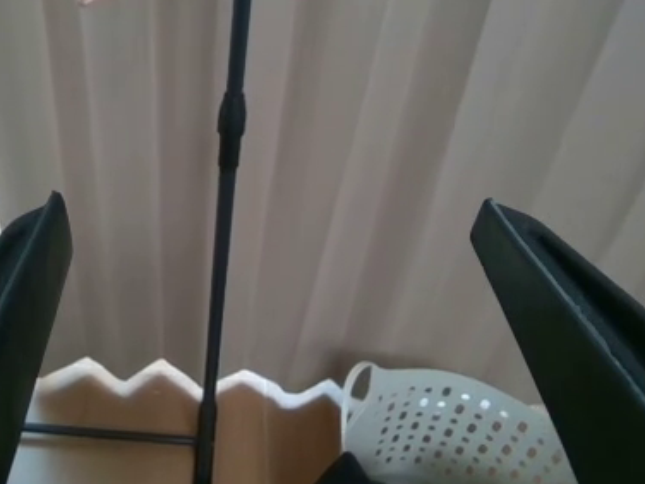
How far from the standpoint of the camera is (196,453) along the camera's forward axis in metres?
1.209

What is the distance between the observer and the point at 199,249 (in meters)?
1.116

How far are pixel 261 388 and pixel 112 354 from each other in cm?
38.8

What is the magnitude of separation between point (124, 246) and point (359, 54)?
57.4 cm

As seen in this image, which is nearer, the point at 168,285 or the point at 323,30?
the point at 323,30

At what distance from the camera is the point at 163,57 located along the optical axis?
0.886 m

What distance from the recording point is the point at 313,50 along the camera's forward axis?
0.904 meters

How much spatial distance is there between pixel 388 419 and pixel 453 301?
0.294 m

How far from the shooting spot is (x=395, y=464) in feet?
4.063

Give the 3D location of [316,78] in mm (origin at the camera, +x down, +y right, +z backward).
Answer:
(-270, -12, -931)

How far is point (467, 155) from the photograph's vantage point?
40.81 inches

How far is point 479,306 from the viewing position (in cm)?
128.0

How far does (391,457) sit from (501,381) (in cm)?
39.3

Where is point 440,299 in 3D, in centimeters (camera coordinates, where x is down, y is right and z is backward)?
(12.3, 24.6, -124.7)

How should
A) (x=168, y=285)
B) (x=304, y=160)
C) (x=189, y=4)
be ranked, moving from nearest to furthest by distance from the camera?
(x=189, y=4) → (x=304, y=160) → (x=168, y=285)

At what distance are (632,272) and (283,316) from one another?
28.82 inches

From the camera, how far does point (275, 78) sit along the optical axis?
36.70 inches

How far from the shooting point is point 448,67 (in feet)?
3.082

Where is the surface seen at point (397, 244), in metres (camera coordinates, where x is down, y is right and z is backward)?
(0.005, 0.143, -1.145)

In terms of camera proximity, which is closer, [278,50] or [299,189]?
[278,50]

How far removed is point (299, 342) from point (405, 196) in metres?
0.419

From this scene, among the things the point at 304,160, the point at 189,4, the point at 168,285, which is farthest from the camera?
the point at 168,285
